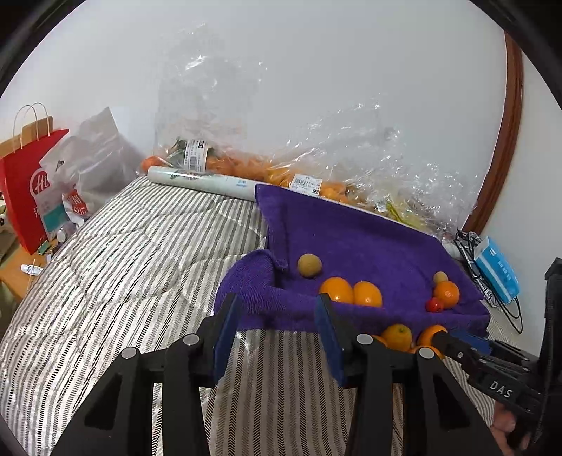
closest between the point at x=321, y=121 and the point at x=150, y=349: the point at x=150, y=349
the point at x=416, y=94 z-depth: 348 mm
distance from camera to the point at x=444, y=221: 346 mm
the point at x=212, y=214 or the point at x=143, y=336 in front: the point at x=143, y=336
depth at the point at x=142, y=228: 234 mm
